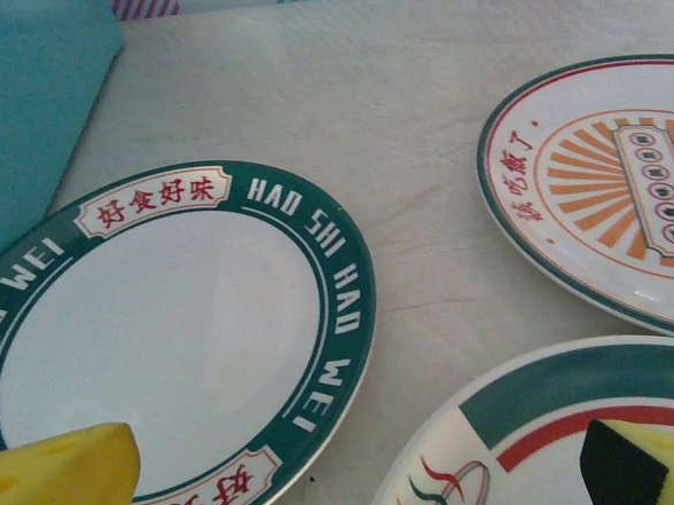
<question>In the wrist image, what vertical offset does the teal plastic bin near <54, 46> have from the end effector's pointing axis? Answer in a sentence.</question>
<answer>The TCP, moving up or down in the tool frame to center on the teal plastic bin near <54, 46>, needs to go 7.8 centimetres up.</answer>
<question>Which side would I find the white plate near <191, 304> on relative to my fingers, left or right? Answer in a sentence.</question>
<answer>Aligning the TCP with the white plate near <191, 304> requires a shift to the left.</answer>
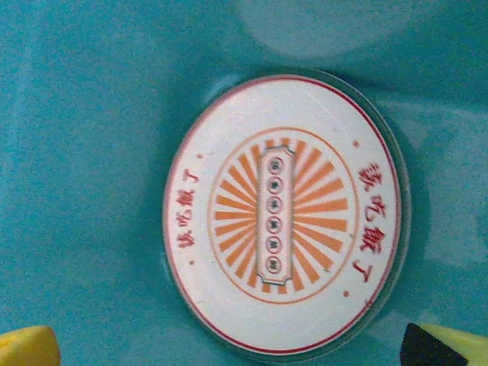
<question>In the wrist image, what vertical offset does the teal plastic bin near <76, 97> have from the end effector's pointing axis? Answer in a sentence.</question>
<answer>The TCP, moving up or down in the tool frame to center on the teal plastic bin near <76, 97>, needs to go 4.2 centimetres up.</answer>
<question>Which side would I find the teal plastic bin near <76, 97> on relative to my fingers, left or right? Answer in a sentence.</question>
<answer>Aligning the TCP with the teal plastic bin near <76, 97> requires a shift to the left.</answer>
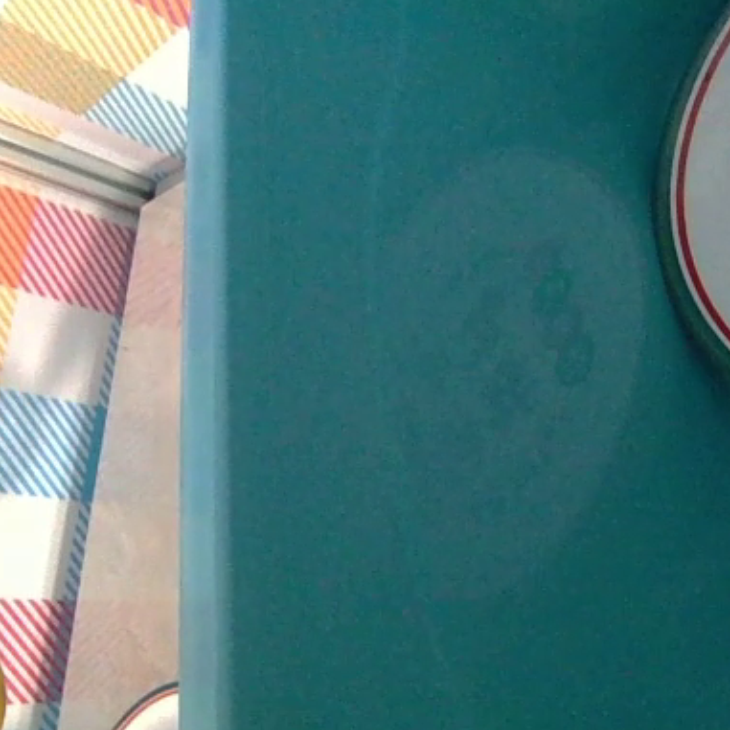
<question>Which side would I find the teal plastic bin near <497, 533> on relative to my fingers, left or right? Answer in a sentence.</question>
<answer>Aligning the TCP with the teal plastic bin near <497, 533> requires a shift to the right.</answer>
